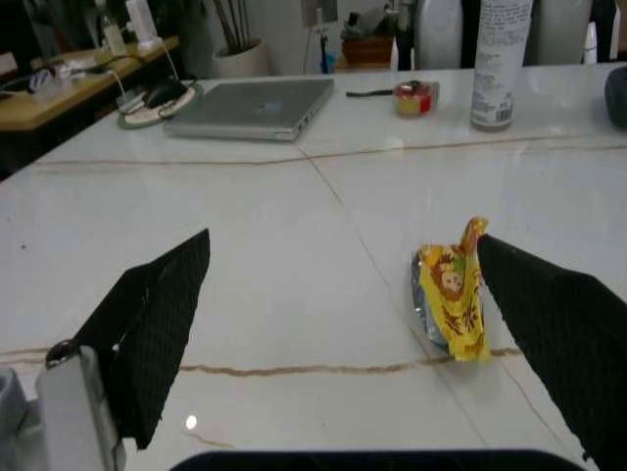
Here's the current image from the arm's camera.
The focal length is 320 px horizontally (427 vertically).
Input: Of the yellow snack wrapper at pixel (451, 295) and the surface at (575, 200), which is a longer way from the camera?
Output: The surface at (575, 200)
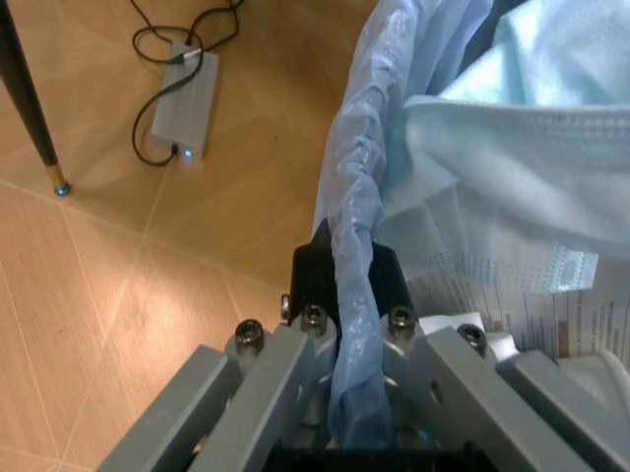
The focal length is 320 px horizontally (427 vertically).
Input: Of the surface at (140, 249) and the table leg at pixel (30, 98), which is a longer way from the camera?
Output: The surface at (140, 249)
